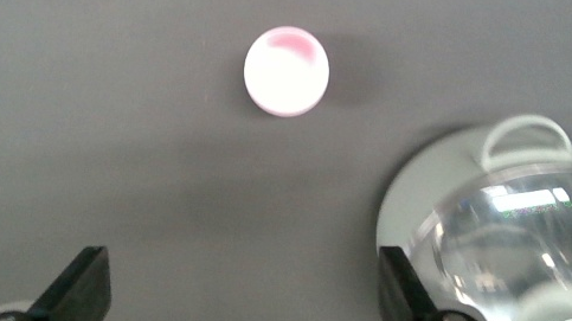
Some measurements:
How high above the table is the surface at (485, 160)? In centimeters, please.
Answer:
11.3
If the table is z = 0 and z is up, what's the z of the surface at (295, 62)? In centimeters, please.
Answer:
4.5
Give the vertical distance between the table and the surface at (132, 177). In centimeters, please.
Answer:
0.0
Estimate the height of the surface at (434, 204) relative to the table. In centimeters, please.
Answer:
11.9
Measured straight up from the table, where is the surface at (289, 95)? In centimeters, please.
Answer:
5.7
